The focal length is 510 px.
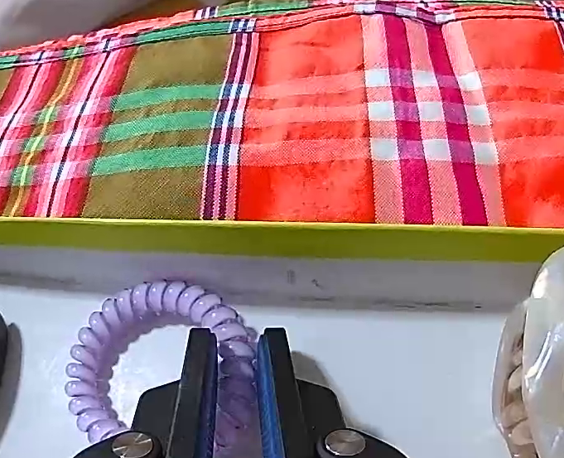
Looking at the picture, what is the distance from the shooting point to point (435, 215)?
5.63 inches

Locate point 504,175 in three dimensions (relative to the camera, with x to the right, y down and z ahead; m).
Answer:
(0.070, -0.016, 0.148)

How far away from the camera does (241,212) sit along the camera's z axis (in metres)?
0.150

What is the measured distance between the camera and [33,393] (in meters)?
0.130

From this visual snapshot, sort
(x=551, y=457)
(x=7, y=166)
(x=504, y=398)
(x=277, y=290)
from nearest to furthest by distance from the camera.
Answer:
(x=551, y=457) → (x=504, y=398) → (x=277, y=290) → (x=7, y=166)

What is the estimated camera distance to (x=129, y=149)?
170 millimetres

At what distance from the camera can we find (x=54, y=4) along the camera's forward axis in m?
0.341

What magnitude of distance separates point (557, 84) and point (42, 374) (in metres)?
0.198

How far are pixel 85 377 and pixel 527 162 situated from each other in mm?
146

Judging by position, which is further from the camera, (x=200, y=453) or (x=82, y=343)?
(x=82, y=343)

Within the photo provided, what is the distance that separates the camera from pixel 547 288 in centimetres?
9.2

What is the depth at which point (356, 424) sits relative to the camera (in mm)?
118

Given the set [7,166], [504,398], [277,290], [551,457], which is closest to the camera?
[551,457]

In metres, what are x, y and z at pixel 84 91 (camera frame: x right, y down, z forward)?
(-0.080, -0.057, 0.193)

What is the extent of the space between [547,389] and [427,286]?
1.77 inches

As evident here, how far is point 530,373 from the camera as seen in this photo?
8.6 cm

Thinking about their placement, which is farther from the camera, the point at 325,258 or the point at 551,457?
the point at 325,258

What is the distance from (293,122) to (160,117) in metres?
0.049

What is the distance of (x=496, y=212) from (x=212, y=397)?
98mm

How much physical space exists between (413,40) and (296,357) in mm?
124

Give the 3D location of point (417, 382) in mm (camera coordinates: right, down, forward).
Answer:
(35, 38, 122)

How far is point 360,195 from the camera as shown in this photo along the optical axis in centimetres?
14.8

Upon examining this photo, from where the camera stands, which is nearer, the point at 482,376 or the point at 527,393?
the point at 527,393
